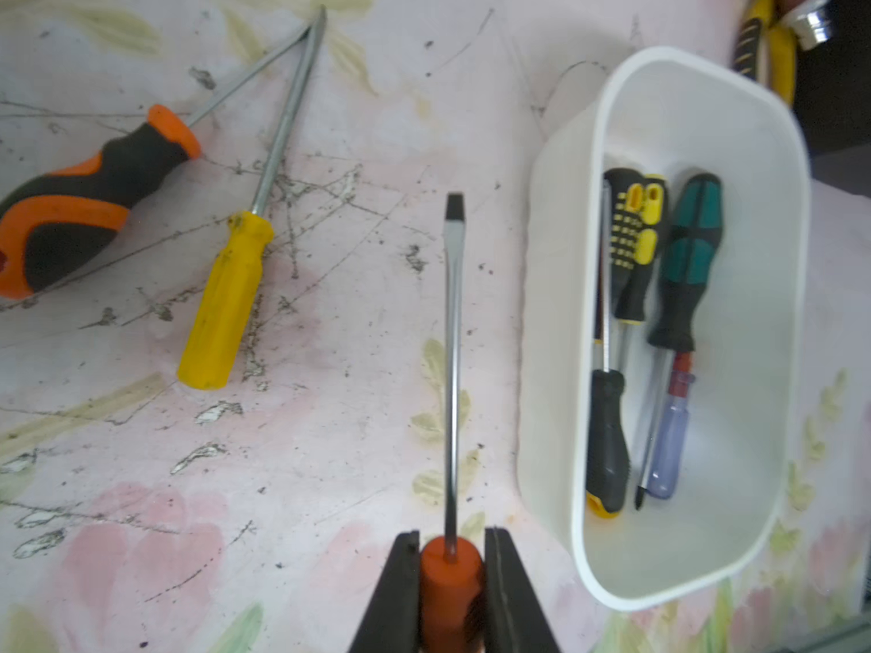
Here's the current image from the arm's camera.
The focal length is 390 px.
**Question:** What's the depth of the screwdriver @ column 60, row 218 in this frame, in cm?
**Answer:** Roughly 12.4 cm.

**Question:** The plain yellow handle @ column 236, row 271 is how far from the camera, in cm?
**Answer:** 15.2 cm, roughly.

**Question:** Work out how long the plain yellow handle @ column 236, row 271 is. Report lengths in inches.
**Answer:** 2.7 in or so.

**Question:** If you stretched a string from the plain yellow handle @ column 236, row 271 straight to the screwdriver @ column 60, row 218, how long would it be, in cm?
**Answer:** They're about 5.1 cm apart.

